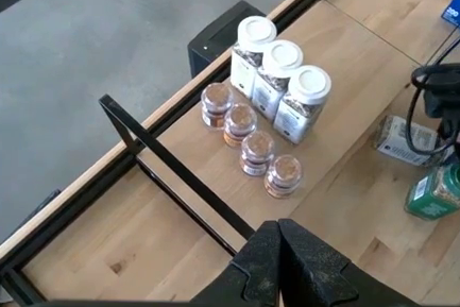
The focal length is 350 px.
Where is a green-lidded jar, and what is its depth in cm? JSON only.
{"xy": [444, 191], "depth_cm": 41.4}
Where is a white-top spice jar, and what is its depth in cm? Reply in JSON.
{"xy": [300, 107], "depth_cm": 39.2}
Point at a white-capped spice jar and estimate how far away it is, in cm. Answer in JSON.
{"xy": [257, 32], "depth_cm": 39.8}
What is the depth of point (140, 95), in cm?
153.4
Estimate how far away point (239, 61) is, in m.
0.435
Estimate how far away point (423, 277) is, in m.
0.455
